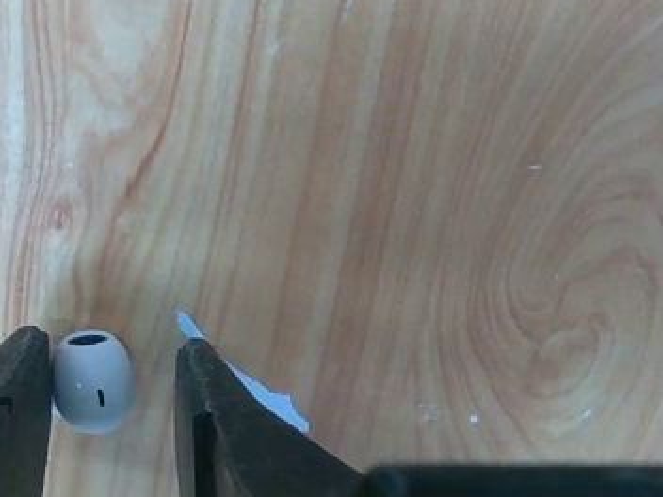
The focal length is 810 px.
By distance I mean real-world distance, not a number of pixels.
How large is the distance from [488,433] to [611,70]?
0.067 meters

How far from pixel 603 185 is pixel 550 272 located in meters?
0.016

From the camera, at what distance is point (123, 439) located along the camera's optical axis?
155 millimetres

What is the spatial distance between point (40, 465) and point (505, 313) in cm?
8.4

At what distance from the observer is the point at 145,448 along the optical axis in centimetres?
15.6

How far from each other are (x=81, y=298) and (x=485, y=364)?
0.074 meters

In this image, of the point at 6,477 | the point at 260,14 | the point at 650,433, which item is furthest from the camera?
the point at 650,433

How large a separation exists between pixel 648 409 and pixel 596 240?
3.5 cm

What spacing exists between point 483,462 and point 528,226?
0.047 m

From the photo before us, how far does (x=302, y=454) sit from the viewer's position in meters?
0.091

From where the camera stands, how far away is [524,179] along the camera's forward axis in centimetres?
14.3

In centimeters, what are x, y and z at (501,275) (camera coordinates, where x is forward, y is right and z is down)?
(14.9, 2.8, 0.5)

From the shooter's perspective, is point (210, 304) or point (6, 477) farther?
point (210, 304)

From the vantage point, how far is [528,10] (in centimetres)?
13.3

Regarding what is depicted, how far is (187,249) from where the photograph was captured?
142 mm

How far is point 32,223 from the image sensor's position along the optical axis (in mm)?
138

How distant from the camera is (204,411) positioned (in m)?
0.103

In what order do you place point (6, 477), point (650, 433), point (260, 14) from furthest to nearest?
1. point (650, 433)
2. point (260, 14)
3. point (6, 477)

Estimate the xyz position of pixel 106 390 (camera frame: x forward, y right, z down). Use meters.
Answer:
(0.146, -0.042, 0.027)

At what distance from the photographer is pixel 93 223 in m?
0.139

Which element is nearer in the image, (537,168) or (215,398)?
(215,398)

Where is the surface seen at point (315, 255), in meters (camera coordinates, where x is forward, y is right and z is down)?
(0.145, -0.003, 0.001)

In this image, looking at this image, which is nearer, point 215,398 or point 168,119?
point 215,398
